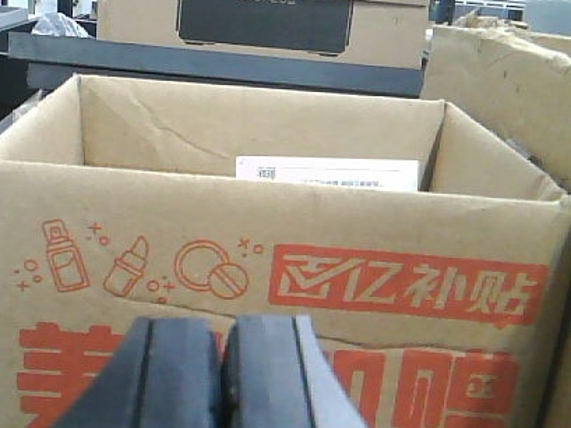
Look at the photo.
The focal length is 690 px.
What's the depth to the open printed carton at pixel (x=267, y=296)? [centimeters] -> 24.1 centimetres
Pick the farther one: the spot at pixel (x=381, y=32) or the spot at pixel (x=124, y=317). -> the spot at pixel (x=381, y=32)
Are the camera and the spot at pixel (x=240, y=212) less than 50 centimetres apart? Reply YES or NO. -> YES
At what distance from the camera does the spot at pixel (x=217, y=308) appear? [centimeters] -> 24.6 centimetres
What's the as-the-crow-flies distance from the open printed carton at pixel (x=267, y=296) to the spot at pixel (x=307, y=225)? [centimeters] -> 3.1 centimetres
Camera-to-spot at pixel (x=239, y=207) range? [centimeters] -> 22.6 centimetres
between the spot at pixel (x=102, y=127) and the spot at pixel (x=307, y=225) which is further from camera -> the spot at pixel (x=102, y=127)
